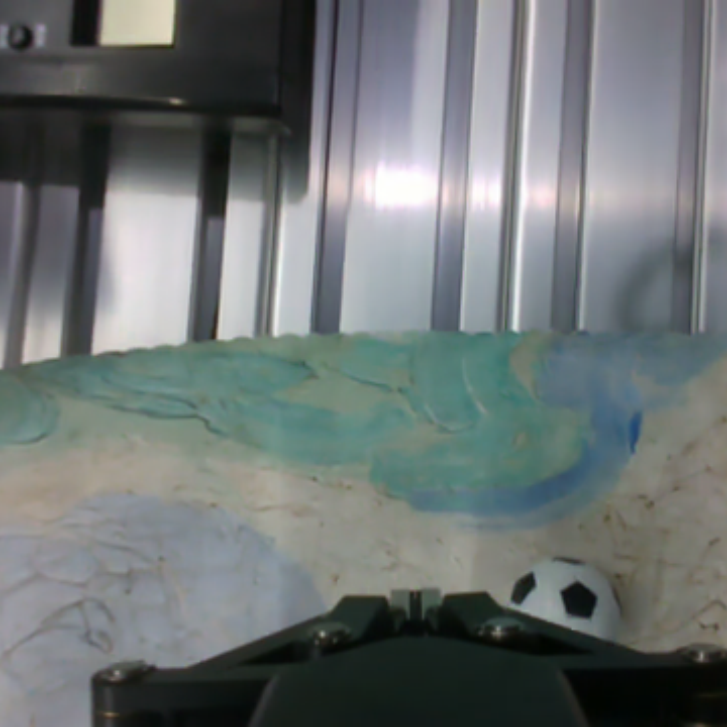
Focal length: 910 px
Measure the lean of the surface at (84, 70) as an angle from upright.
around 80°
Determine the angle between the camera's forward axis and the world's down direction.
around 6°
